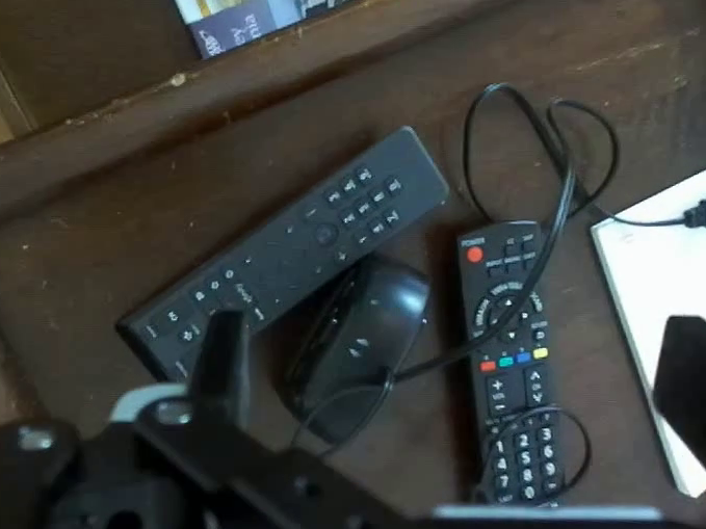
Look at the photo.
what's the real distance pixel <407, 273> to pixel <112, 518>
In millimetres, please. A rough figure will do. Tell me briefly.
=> Going straight from pixel <407, 273> to pixel <112, 518> covers 297 mm.
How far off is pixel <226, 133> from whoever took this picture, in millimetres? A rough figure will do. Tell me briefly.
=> The distance from the camera to pixel <226, 133> is 386 mm.
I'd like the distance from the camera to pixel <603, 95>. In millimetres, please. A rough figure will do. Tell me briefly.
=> Pixel <603, 95> sits 448 mm from the camera.
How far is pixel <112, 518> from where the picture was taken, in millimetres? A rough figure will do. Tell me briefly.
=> Relative to the camera, pixel <112, 518> sits at a depth of 112 mm.
